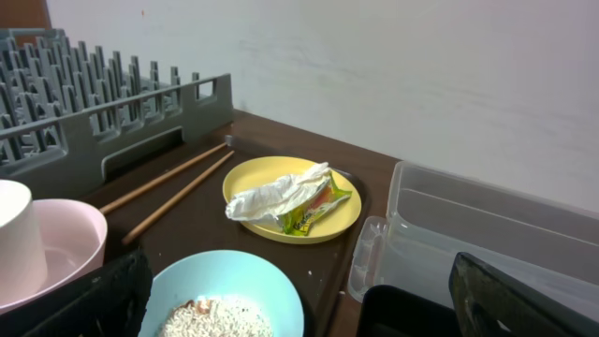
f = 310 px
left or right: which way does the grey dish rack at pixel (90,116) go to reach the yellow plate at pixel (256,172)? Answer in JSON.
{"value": "right"}
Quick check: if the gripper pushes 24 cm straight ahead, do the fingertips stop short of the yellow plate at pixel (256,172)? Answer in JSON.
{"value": true}
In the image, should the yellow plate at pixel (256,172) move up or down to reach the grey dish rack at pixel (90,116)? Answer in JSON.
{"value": "up"}
